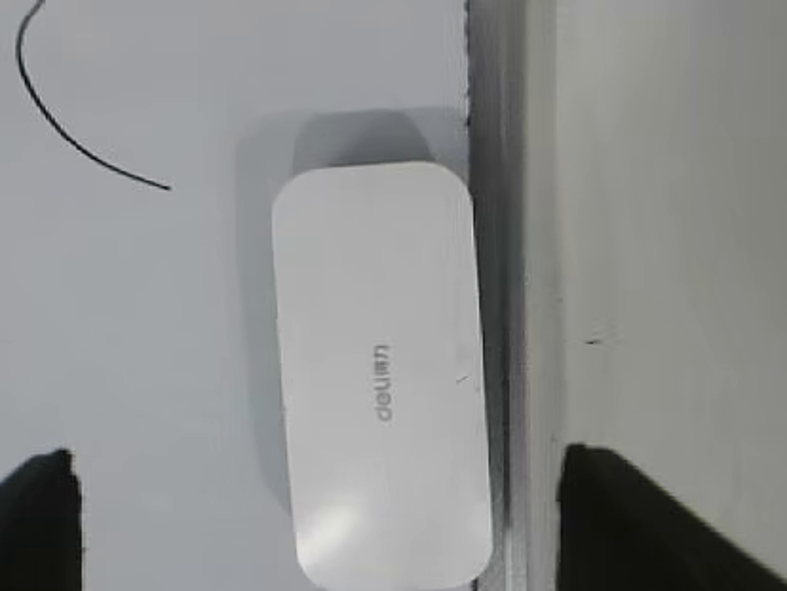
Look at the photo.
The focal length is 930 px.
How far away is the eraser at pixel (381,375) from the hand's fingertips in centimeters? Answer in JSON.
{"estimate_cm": 15.0}
